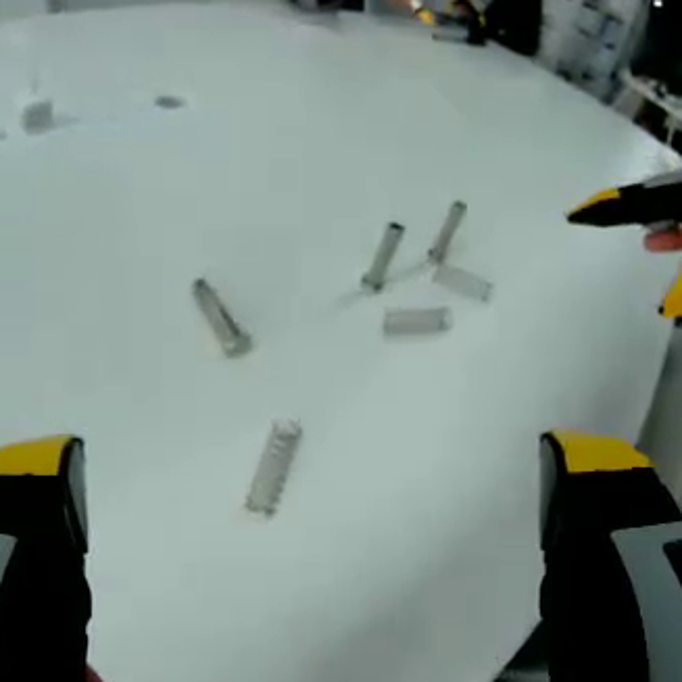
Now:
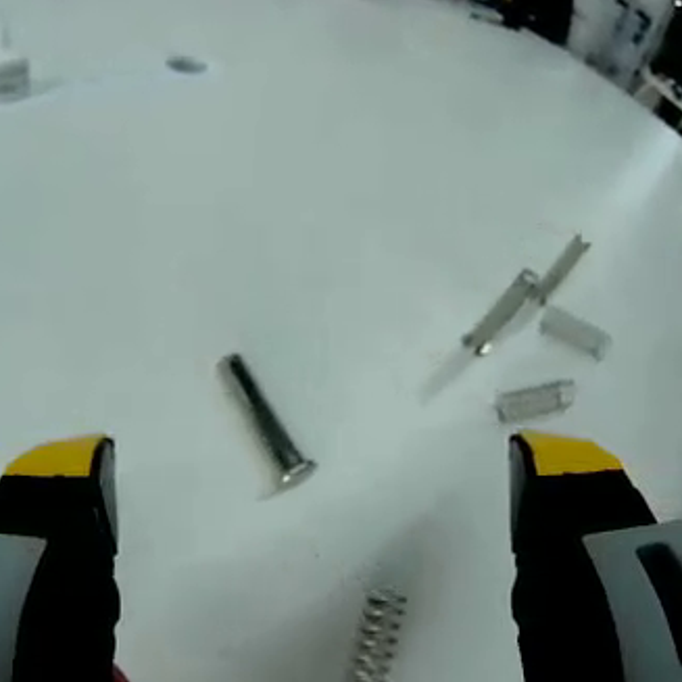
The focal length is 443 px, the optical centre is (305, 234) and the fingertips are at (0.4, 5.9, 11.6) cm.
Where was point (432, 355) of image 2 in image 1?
[346, 291]
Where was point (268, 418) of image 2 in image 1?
[221, 309]
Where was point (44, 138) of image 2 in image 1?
[72, 160]
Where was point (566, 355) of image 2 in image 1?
[455, 297]
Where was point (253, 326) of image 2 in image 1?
[215, 265]
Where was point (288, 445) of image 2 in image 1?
[232, 325]
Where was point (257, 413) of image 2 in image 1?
[215, 305]
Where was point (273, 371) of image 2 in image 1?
[227, 289]
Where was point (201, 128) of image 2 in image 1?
[190, 149]
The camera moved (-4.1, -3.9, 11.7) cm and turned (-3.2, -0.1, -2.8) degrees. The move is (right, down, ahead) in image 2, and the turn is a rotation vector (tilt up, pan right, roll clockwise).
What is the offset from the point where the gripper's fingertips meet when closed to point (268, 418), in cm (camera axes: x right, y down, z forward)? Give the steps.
In image 1: (221, 309)
Lens distortion: small
Without the rotation = (221, 309) rotated by (3.2, 0.1, 2.8) degrees = (220, 280)
Parallax in y = 280 - 418 = -138 px
Pixels from centre = 280 - 234 = 46 px
Depth = (focal length · move down - pixels from centre · move ahead) / parallax = (443 · (-3.9) - 46 · 11.7) / (-138) = (-1727.7 - 538.2) / (-138) = -2265.9 / (-138) = 16.4 cm
Right of the camera ≈ -1.5 cm
Down from the camera ≈ 7.2 cm
From the fingertips = (right, down, depth) - fingertips = (-1.5, 7.2, 16.4) - (0.4, 5.9, 11.6) = (-1.9, 1.3, 4.8) cm
Would the fingertips close on that exact spot? no
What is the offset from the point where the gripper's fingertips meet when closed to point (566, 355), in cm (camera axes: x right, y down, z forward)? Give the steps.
In image 1: (455, 297)
Lens distortion: too large to triangulate
Depth by eye ≈ 23.8 cm
Right of the camera ≈ 16.5 cm
Down from the camera ≈ 7.6 cm
From the fingertips = (right, down, depth) - fingertips = (16.5, 7.6, 23.8) - (0.4, 5.9, 11.6) = (16.1, 1.7, 12.2) cm
Would the fingertips close on that exact spot? no
